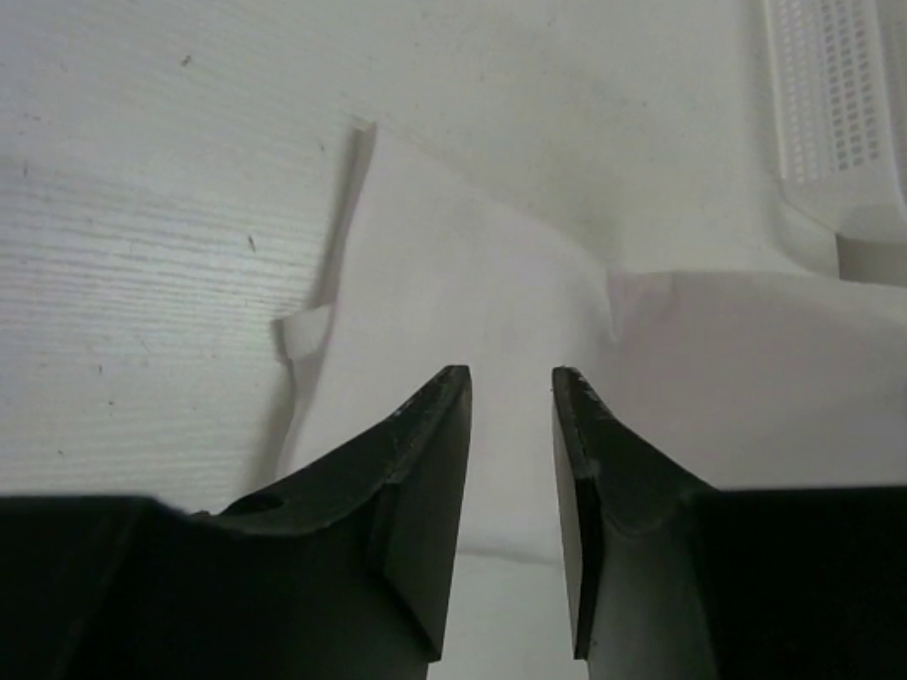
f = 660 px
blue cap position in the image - not in the image
